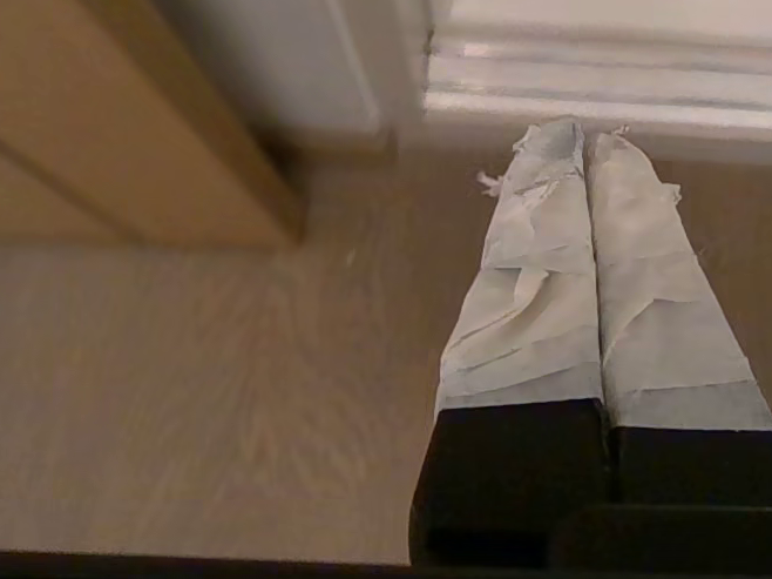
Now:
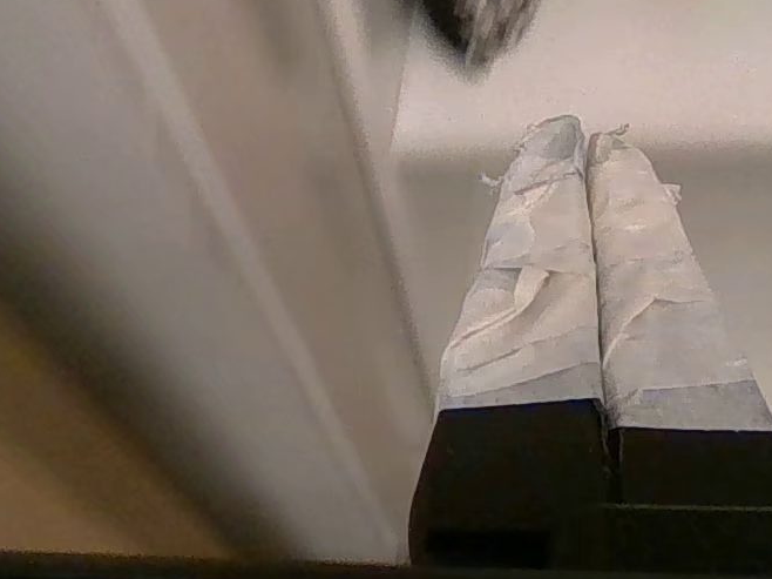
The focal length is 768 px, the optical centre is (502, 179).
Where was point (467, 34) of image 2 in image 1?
out of view
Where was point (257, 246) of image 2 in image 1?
out of view
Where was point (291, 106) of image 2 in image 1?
out of view
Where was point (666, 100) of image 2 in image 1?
out of view
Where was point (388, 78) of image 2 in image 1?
out of view
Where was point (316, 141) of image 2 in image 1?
out of view
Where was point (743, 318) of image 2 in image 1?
out of view
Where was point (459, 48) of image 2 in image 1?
out of view
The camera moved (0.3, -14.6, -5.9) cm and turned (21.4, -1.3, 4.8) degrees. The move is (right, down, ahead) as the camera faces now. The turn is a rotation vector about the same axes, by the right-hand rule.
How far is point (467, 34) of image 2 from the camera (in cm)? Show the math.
In image 1: out of view, so can't triangulate
Estimated depth ≈ 54.7 cm
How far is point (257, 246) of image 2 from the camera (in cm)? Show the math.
In image 1: out of view, so can't triangulate
Estimated depth ≈ 42.5 cm
